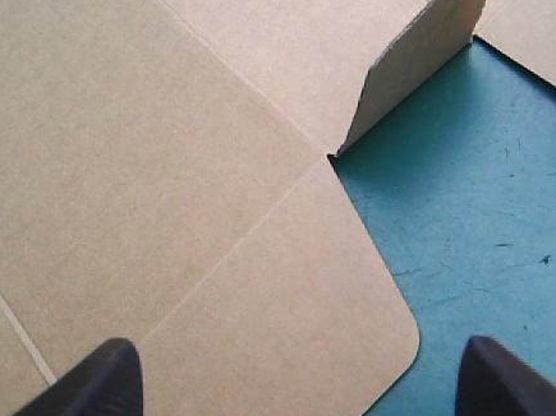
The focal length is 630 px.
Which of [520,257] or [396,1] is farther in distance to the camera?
[396,1]

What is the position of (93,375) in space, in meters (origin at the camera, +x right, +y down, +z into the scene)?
(-0.029, 0.027, 0.101)

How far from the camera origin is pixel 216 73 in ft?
1.147

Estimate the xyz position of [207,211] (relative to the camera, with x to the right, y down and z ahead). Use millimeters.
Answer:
(-36, 2, 326)

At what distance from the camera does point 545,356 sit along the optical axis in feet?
0.884

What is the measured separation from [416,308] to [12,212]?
0.227m

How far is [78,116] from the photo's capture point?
36.5 centimetres

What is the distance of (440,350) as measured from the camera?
0.280 metres

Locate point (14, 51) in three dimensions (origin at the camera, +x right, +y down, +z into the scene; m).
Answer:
(-0.160, -0.095, 0.391)

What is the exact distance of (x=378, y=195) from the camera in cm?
30.8

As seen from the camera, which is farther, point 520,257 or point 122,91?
point 122,91

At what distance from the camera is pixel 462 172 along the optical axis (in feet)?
0.990

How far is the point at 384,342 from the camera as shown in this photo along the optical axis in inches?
11.22

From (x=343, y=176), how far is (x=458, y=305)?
8.3 cm

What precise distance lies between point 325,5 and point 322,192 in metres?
0.107

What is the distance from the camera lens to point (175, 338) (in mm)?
310

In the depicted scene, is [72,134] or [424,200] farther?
[72,134]

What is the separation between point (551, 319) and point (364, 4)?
7.31 inches

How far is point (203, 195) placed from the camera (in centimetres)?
33.0

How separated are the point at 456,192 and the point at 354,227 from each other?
51mm

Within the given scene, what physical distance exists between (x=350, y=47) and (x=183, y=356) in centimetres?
18.0
